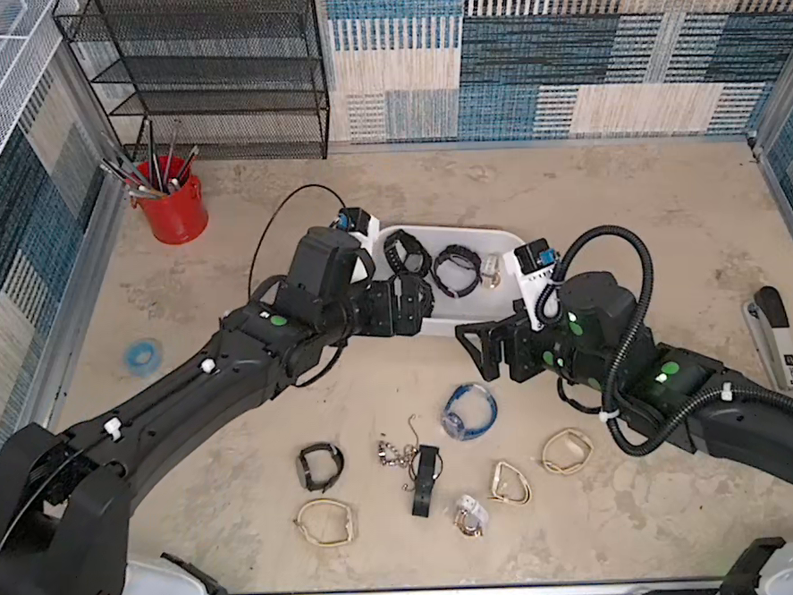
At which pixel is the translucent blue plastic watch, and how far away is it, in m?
(470, 412), 0.920 m
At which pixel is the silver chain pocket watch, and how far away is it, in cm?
(388, 454), 87.7 cm
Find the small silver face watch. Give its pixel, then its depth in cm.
(471, 520), 79.2 cm
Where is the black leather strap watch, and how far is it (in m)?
(427, 468), 0.869 m
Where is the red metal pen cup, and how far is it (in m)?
(178, 215), 1.102 m
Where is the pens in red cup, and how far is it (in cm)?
(157, 182), 107.0 cm
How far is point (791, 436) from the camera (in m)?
0.518
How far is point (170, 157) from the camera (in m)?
1.062
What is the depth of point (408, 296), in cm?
77.2
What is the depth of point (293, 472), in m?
0.868
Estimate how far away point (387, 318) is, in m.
0.763
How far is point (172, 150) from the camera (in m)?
1.058
